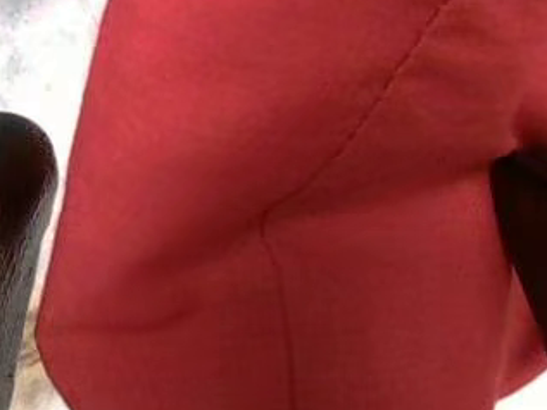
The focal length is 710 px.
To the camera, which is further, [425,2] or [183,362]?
[183,362]

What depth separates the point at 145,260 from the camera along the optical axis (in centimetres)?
8.6

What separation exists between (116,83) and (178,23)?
12mm

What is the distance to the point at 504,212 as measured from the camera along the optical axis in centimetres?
9.9

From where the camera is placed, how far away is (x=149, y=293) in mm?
89

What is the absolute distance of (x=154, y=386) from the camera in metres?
0.095

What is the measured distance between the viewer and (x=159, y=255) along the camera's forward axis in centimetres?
8.6

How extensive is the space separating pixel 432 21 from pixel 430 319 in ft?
0.137

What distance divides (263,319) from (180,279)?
0.49 inches

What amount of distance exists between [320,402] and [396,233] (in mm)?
25

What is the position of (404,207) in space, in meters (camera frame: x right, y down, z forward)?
(0.017, 0.000, 0.092)

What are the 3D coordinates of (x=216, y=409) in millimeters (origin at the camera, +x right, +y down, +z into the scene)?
(-8, 27, 96)

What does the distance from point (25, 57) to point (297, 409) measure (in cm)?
65.0

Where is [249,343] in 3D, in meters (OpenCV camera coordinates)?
(-0.003, 0.018, 0.094)

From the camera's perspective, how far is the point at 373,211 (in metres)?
0.092

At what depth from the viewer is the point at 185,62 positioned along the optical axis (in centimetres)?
6.9

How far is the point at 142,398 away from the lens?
3.77 inches

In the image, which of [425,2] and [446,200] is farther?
[446,200]

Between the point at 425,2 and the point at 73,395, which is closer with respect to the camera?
the point at 425,2

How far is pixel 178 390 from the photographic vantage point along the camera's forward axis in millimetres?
95
